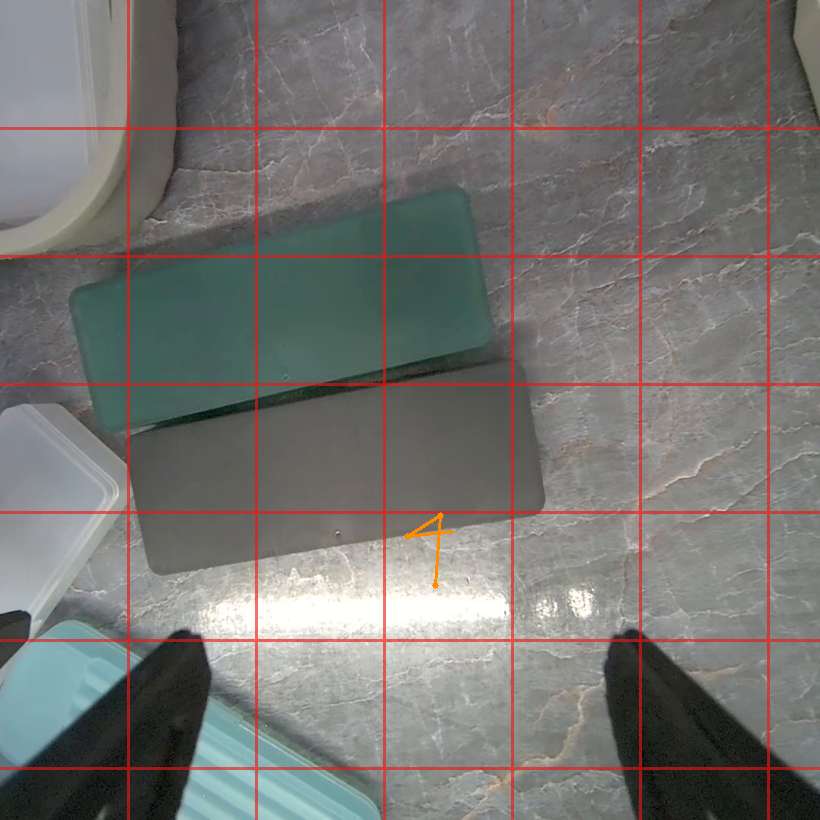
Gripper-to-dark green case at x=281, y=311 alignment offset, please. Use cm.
You'd go 5 cm left and 3 cm up.
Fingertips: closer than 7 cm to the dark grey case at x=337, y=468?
no
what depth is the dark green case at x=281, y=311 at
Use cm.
Approximately 21 cm.
